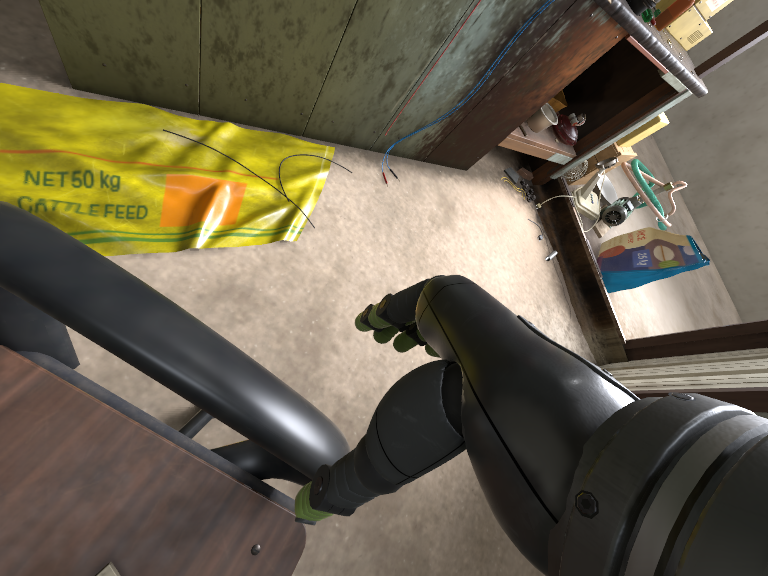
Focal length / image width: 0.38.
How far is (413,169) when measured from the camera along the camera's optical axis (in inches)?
54.06

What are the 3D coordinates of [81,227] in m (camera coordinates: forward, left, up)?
(0.700, 0.684, 0.137)

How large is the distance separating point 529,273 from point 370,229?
0.92 meters

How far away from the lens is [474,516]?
1002 millimetres

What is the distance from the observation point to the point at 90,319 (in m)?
0.18

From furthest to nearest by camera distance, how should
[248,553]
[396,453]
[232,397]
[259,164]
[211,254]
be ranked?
[259,164] > [211,254] > [248,553] > [232,397] > [396,453]

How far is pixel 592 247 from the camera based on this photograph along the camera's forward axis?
1861mm

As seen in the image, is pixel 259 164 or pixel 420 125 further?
pixel 420 125

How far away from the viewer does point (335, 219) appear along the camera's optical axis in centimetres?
108.2

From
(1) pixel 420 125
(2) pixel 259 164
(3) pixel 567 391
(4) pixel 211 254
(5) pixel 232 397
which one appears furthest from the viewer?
(1) pixel 420 125

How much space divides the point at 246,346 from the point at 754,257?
4474mm

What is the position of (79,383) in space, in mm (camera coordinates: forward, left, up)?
(330, 325, -102)

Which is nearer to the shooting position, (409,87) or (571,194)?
(409,87)

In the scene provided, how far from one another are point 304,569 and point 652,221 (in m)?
3.30

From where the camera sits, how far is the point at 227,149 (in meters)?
0.95

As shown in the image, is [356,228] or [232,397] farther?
[356,228]

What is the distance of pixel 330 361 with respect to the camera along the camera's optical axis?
918mm

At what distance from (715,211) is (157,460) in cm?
469.2

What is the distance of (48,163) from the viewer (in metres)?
0.72

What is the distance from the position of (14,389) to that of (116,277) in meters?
0.23

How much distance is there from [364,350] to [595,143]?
1.60 meters

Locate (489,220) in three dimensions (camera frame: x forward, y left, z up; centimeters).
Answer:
(154.7, -52.8, 33.8)

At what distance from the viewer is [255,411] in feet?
0.69
